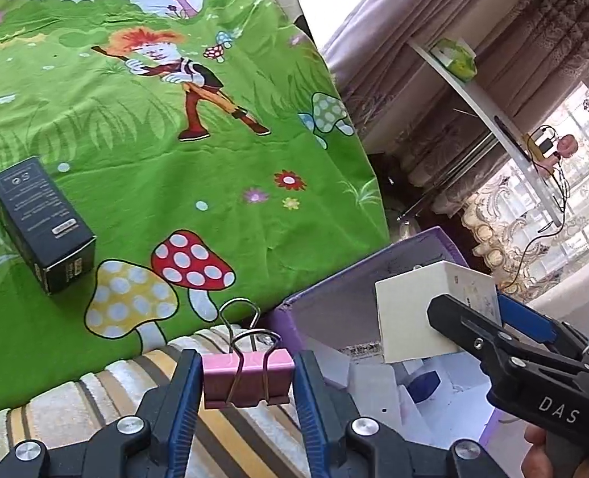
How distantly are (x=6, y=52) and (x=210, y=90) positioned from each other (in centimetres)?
27.0

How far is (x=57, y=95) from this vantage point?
0.272 metres

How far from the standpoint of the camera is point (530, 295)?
144.5cm

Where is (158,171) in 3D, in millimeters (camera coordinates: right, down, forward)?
(-114, -60, 279)

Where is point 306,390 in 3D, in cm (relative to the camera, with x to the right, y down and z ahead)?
(0.4, 4.3, 9.5)

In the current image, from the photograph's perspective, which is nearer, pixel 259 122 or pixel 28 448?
pixel 28 448

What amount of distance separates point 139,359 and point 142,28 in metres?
0.470

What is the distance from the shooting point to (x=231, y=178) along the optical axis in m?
0.319

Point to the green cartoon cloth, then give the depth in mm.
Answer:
(114,147), 271 mm

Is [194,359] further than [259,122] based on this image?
No

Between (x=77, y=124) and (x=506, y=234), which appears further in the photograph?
(x=506, y=234)

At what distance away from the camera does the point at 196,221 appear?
0.895 feet

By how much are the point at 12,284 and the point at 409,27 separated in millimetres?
1068

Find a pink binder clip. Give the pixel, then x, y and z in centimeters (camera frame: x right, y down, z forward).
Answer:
(246, 378), at (-1.5, 4.6, 10.8)

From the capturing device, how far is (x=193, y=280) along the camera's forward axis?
0.243 m

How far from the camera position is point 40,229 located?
0.538ft

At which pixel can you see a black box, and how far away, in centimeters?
(41, 224), 16.6 centimeters

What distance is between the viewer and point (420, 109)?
152.3 centimetres

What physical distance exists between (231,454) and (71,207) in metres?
0.167

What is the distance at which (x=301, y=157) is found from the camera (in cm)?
38.8

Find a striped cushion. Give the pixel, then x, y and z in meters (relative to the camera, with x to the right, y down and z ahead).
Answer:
[252,470], at (-0.015, 0.097, 0.123)
